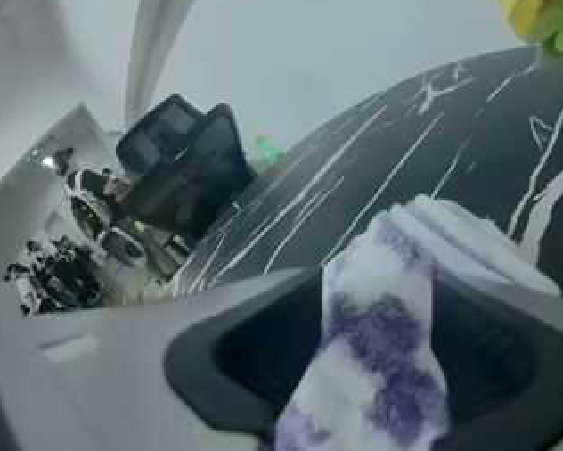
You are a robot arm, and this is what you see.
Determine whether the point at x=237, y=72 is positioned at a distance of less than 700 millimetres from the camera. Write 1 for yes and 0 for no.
0
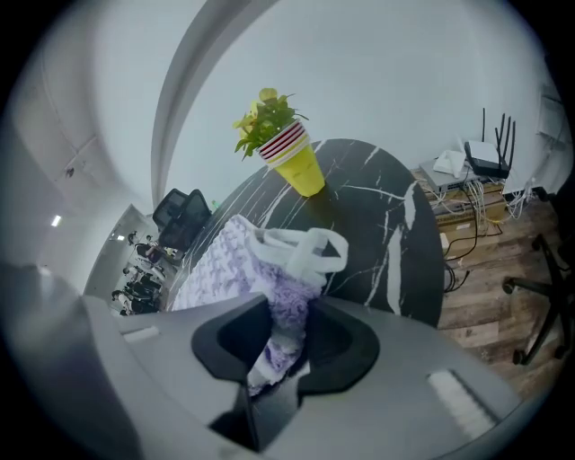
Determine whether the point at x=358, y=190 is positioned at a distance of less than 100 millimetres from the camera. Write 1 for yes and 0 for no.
0
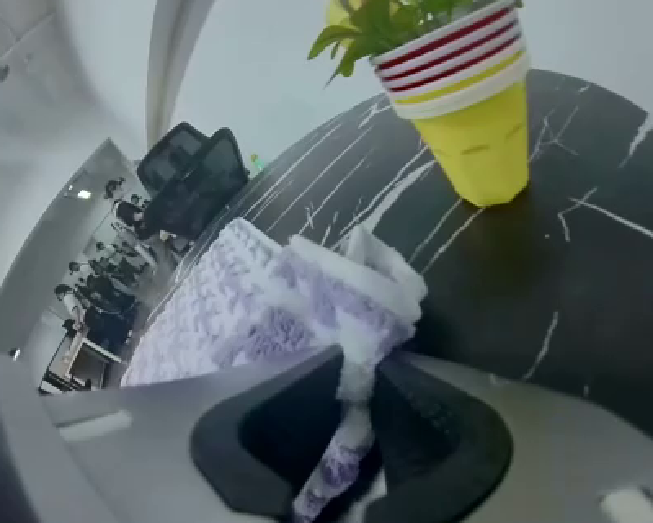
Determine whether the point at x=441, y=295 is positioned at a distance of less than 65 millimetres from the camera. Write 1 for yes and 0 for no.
0
